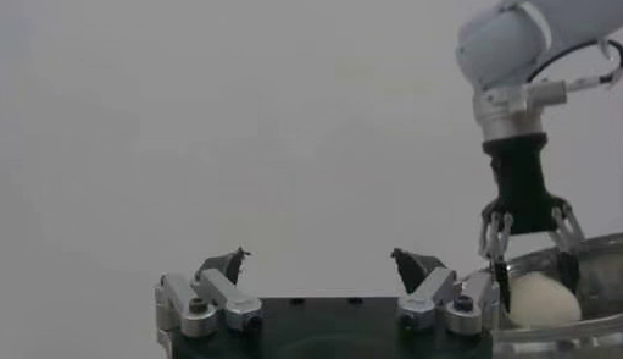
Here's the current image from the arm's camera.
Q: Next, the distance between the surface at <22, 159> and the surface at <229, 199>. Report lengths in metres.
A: 0.292 meters.
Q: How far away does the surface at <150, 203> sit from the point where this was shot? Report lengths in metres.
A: 0.577 meters.
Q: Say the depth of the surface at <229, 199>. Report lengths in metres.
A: 0.601 meters.
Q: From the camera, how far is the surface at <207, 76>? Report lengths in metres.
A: 0.591 meters.
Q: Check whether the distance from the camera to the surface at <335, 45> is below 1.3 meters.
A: Yes.
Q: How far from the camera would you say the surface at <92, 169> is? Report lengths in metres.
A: 0.557 meters.
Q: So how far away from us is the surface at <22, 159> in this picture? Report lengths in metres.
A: 0.540 meters.
